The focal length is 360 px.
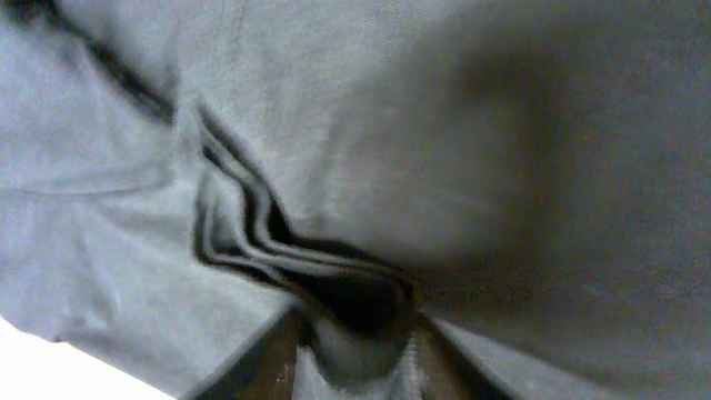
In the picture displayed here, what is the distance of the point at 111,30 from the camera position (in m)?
0.123

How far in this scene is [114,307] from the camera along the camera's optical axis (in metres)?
0.177

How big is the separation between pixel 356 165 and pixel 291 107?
26 mm

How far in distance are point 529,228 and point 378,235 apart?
0.145ft

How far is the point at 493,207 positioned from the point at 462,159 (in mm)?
17

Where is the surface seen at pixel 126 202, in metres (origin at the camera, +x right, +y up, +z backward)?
(-0.094, -0.002, -0.149)

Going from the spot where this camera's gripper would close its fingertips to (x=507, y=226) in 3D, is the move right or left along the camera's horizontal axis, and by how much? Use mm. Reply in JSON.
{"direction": "right", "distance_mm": 45}

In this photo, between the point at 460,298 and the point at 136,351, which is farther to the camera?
the point at 136,351

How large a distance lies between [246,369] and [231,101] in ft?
0.259

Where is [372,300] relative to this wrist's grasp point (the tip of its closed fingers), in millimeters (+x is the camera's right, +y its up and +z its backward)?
(7, 3, -19)

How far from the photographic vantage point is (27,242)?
0.184 m

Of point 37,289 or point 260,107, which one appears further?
point 37,289

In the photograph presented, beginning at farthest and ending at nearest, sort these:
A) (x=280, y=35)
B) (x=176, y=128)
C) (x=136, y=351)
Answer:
(x=136, y=351) → (x=176, y=128) → (x=280, y=35)

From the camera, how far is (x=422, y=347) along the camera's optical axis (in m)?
0.079

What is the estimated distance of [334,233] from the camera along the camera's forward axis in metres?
0.118

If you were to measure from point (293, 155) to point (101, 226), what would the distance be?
0.369 feet

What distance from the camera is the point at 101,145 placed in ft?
0.443

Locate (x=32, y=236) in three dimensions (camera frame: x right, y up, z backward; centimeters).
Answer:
(-16.3, -1.9, -18.2)

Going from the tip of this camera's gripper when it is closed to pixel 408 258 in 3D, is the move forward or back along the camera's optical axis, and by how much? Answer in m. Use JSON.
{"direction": "forward", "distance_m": 0.020}

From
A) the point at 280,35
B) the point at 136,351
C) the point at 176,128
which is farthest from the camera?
the point at 136,351

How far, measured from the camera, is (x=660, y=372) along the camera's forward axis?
0.325 feet

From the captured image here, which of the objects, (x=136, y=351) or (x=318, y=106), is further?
(x=136, y=351)

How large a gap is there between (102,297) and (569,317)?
0.668 feet

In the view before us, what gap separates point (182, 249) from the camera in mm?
145

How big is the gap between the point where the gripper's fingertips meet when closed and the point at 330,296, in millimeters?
25

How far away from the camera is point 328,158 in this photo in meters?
0.109

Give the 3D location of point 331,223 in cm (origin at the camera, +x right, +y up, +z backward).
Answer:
(-0.7, -0.8, -11.7)
